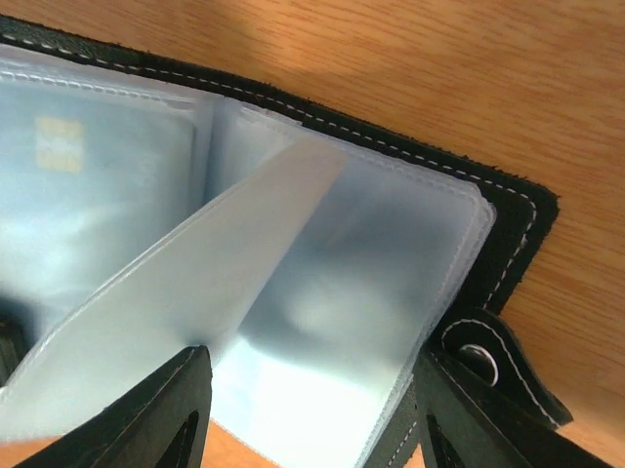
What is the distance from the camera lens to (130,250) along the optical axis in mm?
97

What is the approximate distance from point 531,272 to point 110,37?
126mm

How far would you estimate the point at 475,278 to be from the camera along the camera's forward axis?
8.4 cm

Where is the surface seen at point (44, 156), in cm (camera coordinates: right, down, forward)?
(-5.5, -1.6, 7.9)

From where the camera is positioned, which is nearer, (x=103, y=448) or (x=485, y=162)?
(x=103, y=448)

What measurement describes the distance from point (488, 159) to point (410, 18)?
33 mm

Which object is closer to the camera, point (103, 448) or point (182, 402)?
point (103, 448)

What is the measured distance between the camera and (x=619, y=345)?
80mm

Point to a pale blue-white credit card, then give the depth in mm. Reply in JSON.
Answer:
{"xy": [78, 175], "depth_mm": 83}

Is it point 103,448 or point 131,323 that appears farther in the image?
point 131,323

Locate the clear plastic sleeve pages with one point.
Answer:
(292,292)

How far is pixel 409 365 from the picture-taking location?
95 millimetres

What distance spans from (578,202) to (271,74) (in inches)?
2.87

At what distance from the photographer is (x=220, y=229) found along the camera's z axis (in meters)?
0.090

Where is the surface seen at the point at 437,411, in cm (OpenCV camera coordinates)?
(2.7, 3.7, 7.9)

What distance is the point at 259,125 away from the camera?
0.091 meters

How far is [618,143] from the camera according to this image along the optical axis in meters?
0.071

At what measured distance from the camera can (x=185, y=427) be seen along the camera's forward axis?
81mm
